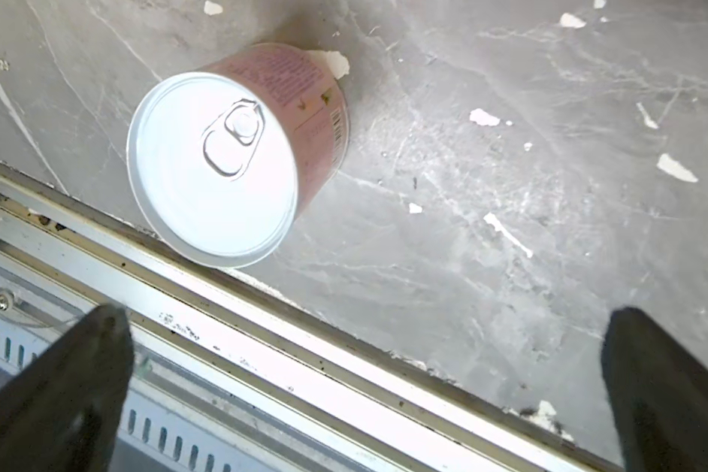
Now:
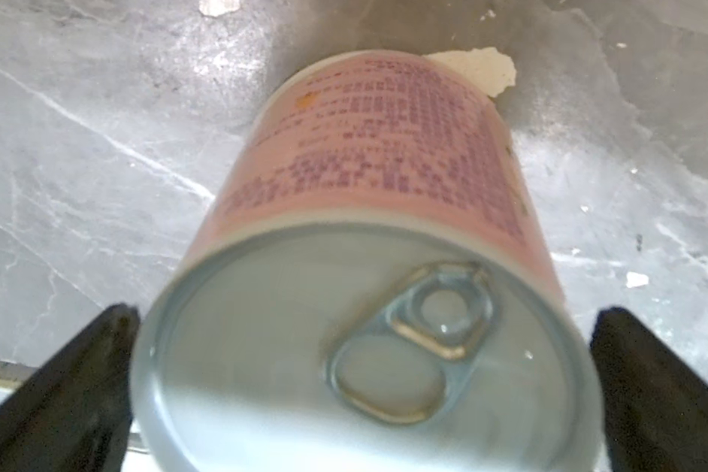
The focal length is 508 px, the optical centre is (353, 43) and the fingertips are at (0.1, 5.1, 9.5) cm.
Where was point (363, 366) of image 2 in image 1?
[215, 147]
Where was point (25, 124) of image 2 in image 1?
[115, 56]
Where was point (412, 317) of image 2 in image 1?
[235, 125]
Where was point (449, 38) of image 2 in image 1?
[317, 43]
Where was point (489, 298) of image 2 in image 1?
[261, 119]
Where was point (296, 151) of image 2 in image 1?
[219, 65]
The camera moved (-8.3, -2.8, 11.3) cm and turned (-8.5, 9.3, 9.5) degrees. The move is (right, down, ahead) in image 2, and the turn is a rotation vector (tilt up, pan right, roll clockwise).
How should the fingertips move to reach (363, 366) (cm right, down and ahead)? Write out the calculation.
Same point in image 1: (215, 147)
Lens distortion: small
Corrected for the turn = (215, 147) rotated by (8.5, -9.3, -9.5) degrees = (140, 103)
Disparity in y = 103 - 366 = -263 px
Pixels from centre = 103 - 43 = 60 px
Depth = (focal length * move down - pixels from centre * move ahead) / disparity = (508 * (-2.8) - 60 * 11.3) / (-263) = (-1422.4 - 678) / (-263) = -2100.4 / (-263) = 8.0 cm
Right of the camera ~ 0.1 cm
Down from the camera ~ 4.7 cm
From the fingertips = (right, down, depth) - fingertips = (0.1, 4.7, 8.0) - (0.1, 5.1, 9.5) = (0.0, -0.4, -1.5) cm
Between the fingers? yes
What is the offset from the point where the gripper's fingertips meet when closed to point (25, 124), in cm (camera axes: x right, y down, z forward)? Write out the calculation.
Same point in image 1: (115, 56)
Lens distortion: small
Corrected for the turn = (115, 56) rotated by (8.5, -9.3, -9.5) degrees = (5, 29)
Disparity in y = 29 - 124 = -95 px
Pixels from centre = 29 - 43 = -14 px
Depth = (focal length * move down - pixels from centre * move ahead) / disparity = (508 * (-2.8) - (-14) * 11.3) / (-95) = (-1422.4 - (-158.2)) / (-95) = -1264.2 / (-95) = 13.3 cm
Right of the camera ~ -8.7 cm
Down from the camera ~ 2.0 cm
From the fingertips = (right, down, depth) - fingertips = (-8.7, 2.0, 13.3) - (0.1, 5.1, 9.5) = (-8.8, -3.1, 3.8) cm
Between the fingers? no
